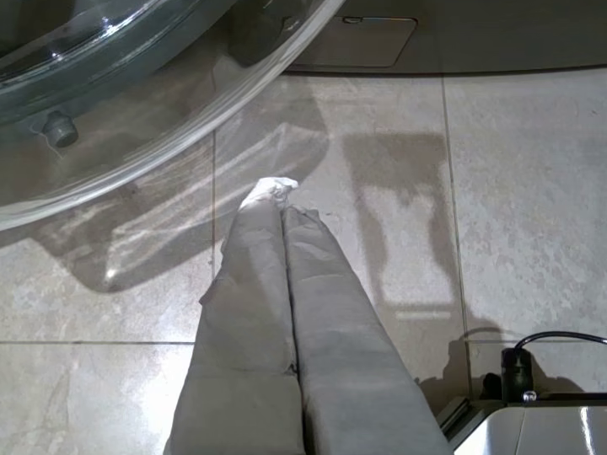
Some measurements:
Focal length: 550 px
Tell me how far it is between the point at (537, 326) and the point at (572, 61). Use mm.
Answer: About 382 mm
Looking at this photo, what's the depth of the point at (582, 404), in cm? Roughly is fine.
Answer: About 48 cm
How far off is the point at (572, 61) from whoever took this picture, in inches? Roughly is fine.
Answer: About 33 in
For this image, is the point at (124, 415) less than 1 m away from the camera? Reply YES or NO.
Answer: YES
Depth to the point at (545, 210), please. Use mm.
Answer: About 807 mm
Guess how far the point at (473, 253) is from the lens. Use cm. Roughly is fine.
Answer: About 77 cm
